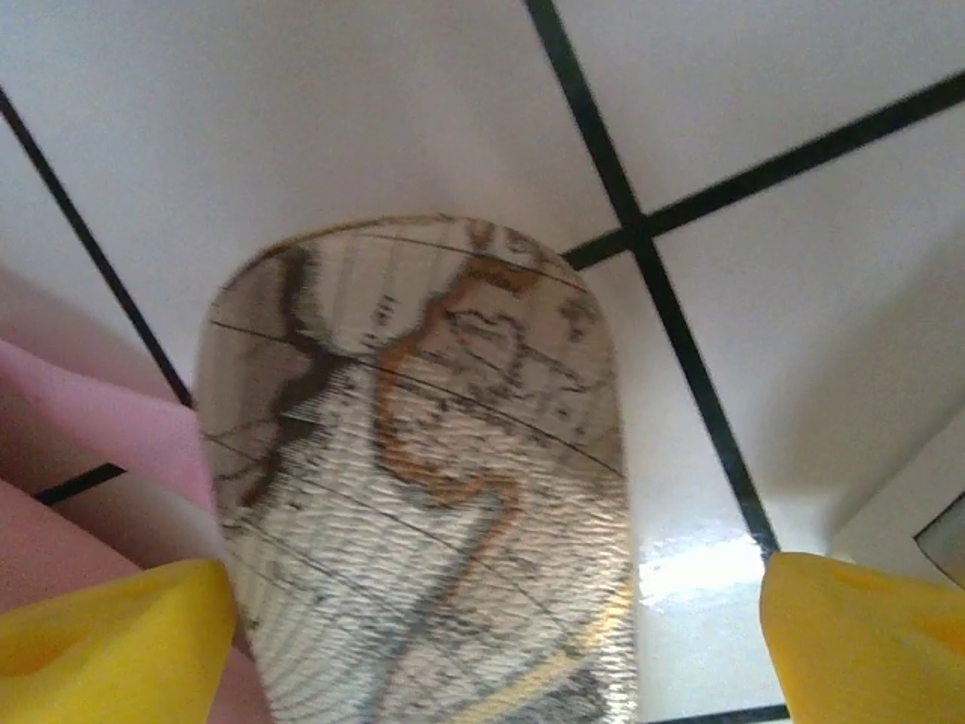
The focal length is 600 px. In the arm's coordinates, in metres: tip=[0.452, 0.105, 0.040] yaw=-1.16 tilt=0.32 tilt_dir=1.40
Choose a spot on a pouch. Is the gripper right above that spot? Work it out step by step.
Pouch: at (424, 500)
Going straight down, the gripper lands at: (495, 588)
Gap right in the picture ≈ -0.006 m
Gap up in the picture ≈ 0.021 m
Picture right, in the arm's axes = (cos(yaw), sin(yaw)) = (cos(-1.16), sin(-1.16)) = (0.399, -0.917)
Picture up, in the arm's axes = (-sin(yaw), cos(yaw)) = (0.917, 0.399)
Move = gap right * picture right + gap up * picture up = -0.006 * (0.399, -0.917) + 0.021 * (0.917, 0.399) = (0.017, 0.014) m
Target = tip + move = (0.452, 0.105) + (0.017, 0.014) = (0.469, 0.119) m
Distance to move = sqrt(0.017^2 + 0.014^2) = 0.022 m
Lined up (within 0.02 m)? 0.022 >= 0.02, so no
